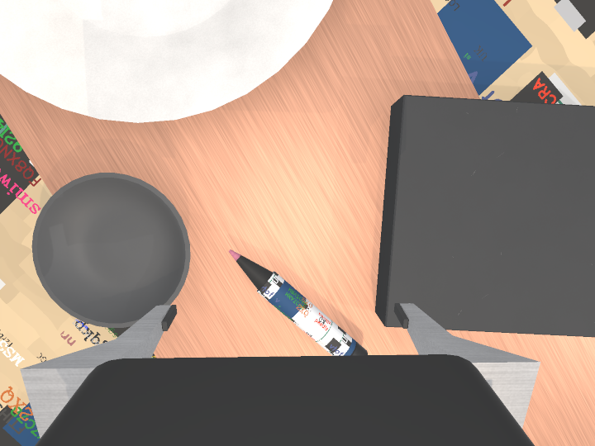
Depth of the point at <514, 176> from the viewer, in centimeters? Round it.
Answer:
Somewhere near 20 centimeters.
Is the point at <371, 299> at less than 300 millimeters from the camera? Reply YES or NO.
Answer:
YES.
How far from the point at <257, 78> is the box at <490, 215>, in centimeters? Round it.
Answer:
About 16 centimeters apart.
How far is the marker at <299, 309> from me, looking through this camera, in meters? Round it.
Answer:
It's roughly 0.22 meters from the lens.
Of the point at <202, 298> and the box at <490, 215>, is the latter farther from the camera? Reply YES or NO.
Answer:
NO.
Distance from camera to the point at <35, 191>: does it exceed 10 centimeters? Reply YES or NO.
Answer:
YES.
